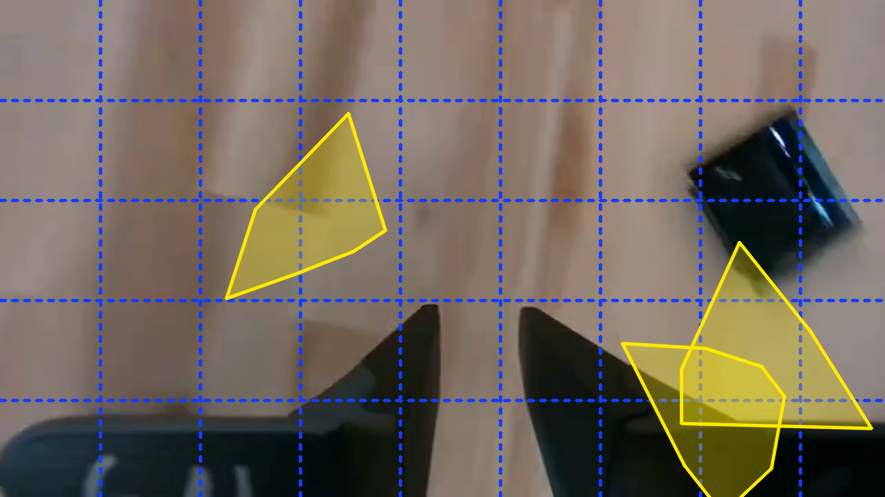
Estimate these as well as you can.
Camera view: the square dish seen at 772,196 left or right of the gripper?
Right.
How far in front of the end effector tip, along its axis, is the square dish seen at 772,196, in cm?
9.9 centimetres.
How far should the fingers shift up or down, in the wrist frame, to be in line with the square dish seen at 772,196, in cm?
Up by 1.1 centimetres.
